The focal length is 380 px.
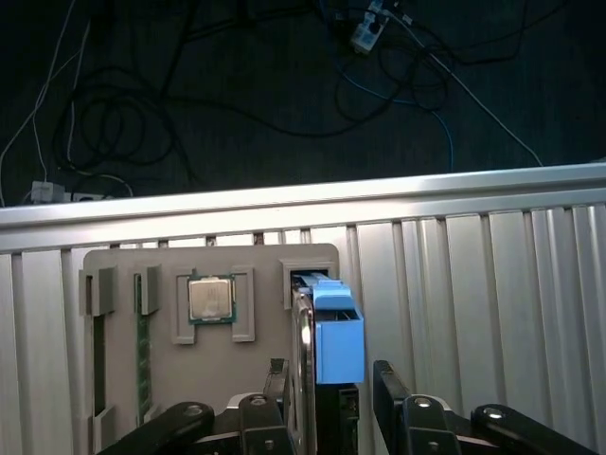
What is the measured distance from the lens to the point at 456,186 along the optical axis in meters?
0.326

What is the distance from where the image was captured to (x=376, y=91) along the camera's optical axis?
3.830ft

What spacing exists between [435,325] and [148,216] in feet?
0.854

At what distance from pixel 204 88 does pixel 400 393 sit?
3.859 feet

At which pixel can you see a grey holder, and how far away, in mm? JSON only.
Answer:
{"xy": [265, 270], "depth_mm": 306}

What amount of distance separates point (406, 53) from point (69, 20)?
1047 mm

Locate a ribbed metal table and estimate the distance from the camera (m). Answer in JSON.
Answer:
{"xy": [492, 293], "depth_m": 0.324}

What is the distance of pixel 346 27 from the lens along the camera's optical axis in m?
1.165

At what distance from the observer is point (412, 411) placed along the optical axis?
103mm

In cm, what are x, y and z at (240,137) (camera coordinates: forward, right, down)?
(113.8, -19.1, -28.6)

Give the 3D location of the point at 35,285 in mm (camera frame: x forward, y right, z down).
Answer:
(303, -219, 44)

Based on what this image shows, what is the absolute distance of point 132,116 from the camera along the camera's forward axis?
1.128 metres

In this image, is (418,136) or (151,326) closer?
(151,326)

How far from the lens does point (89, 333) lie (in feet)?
0.952

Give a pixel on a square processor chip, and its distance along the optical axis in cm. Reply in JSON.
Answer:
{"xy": [209, 299], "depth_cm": 29.1}

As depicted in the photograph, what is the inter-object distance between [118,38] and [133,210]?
3.576ft

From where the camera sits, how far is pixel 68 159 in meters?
1.118

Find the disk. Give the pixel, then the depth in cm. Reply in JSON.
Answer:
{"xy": [333, 327], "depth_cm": 15.7}

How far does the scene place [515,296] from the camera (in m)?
0.325

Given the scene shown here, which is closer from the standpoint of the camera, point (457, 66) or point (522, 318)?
point (522, 318)

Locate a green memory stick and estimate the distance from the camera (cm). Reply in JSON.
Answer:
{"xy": [145, 356], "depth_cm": 28.8}

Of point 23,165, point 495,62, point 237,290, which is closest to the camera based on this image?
point 237,290
